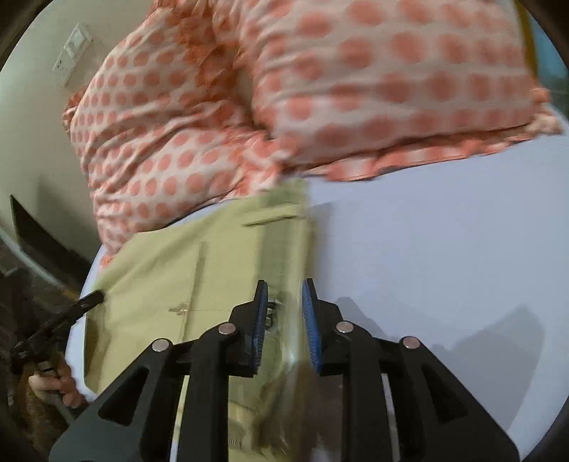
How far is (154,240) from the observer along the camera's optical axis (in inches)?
9.57

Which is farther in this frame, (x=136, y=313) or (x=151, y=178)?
(x=151, y=178)

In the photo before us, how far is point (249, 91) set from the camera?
336mm

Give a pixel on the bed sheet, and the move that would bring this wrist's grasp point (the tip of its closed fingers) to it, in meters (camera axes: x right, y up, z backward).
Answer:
(445, 270), offset (0.110, 0.009, 0.010)

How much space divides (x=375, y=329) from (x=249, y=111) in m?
0.39

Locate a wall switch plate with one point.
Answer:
(73, 53)

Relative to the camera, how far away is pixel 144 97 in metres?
0.26

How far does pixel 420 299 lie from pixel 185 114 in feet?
1.30

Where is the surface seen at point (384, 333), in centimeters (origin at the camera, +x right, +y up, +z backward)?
(6.4, -6.5, -11.7)

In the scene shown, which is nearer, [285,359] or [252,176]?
[285,359]

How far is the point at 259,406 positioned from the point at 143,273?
0.695 feet

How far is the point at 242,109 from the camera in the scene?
0.36m

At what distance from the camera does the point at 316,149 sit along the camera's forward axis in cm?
21.4

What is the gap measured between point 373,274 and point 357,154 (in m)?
0.13

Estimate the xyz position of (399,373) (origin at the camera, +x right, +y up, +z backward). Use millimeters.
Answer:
(40, -49, -57)

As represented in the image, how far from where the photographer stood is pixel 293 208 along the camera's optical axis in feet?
0.60

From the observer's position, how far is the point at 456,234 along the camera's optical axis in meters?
0.13

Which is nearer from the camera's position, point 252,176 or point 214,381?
point 214,381

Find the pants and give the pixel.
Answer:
(221,256)

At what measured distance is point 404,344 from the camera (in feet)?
0.21
